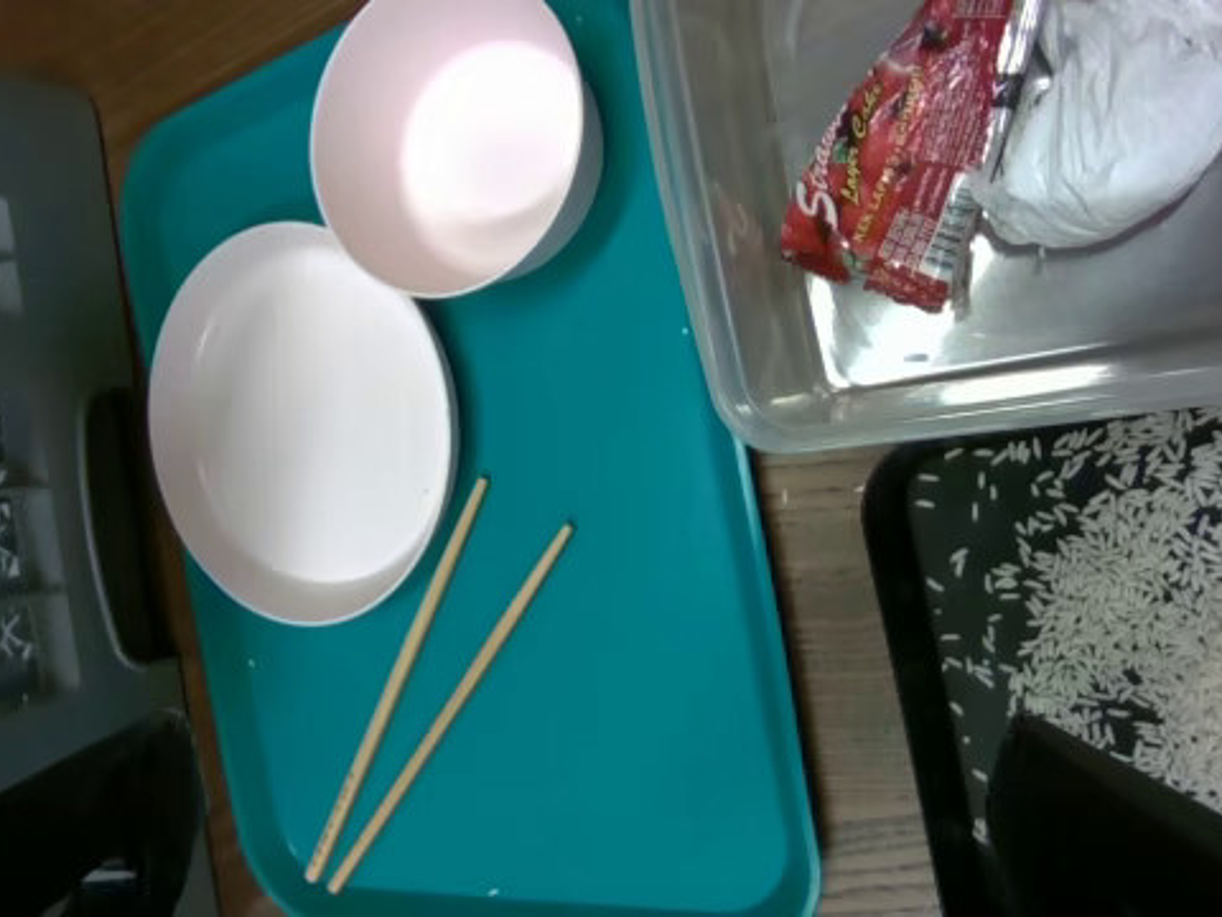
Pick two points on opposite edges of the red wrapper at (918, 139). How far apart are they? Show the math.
True size ≈ 4.7 cm
Opposite edges: (838, 117), (985, 159)
Size in pixels = sqrt((985 - 838)^2 + (159 - 117)^2) = 153 px
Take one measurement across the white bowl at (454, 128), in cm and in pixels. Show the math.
True size ≈ 11.6 cm
Opposite edges: (311, 149), (602, 149)
Size in pixels = 602 - 311 = 291 px
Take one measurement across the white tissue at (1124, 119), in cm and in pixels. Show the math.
True size ≈ 4.6 cm
Opposite edges: (1047, 90), (1215, 155)
Size in pixels = sqrt((1215 - 1047)^2 + (155 - 90)^2) = 180 px
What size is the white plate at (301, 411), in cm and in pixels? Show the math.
True size ≈ 19.1 cm
Opposite edges: (301, 225), (301, 622)
Size in pixels = 622 - 225 = 397 px
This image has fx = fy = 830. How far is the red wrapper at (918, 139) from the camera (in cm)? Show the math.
Distance from the camera = focal length * true size / size in pixels = 830 * 4.7 / 153 = 25.5 cm
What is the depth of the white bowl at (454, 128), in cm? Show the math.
Distance from the camera = focal length * true size / size in pixels = 830 * 11.6 / 291 = 33.1 cm
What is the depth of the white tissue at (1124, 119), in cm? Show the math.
Distance from the camera = focal length * true size / size in pixels = 830 * 4.6 / 180 = 21.2 cm
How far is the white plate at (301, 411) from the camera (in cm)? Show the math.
Distance from the camera = focal length * true size / size in pixels = 830 * 19.1 / 397 = 39.9 cm
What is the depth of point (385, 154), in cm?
34.3
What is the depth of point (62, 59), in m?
0.464
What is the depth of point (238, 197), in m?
0.414
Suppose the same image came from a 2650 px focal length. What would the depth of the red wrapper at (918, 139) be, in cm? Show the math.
Distance from the camera = focal length * true size / size in pixels = 2650 * 4.7 / 153 = 81.4 cm
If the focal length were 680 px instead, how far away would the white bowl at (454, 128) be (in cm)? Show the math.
Distance from the camera = focal length * true size / size in pixels = 680 * 11.6 / 291 = 27.1 cm
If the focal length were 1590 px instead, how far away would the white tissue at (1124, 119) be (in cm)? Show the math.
Distance from the camera = focal length * true size / size in pixels = 1590 * 4.6 / 180 = 40.6 cm
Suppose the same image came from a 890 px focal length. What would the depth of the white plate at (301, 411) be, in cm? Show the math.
Distance from the camera = focal length * true size / size in pixels = 890 * 19.1 / 397 = 42.8 cm
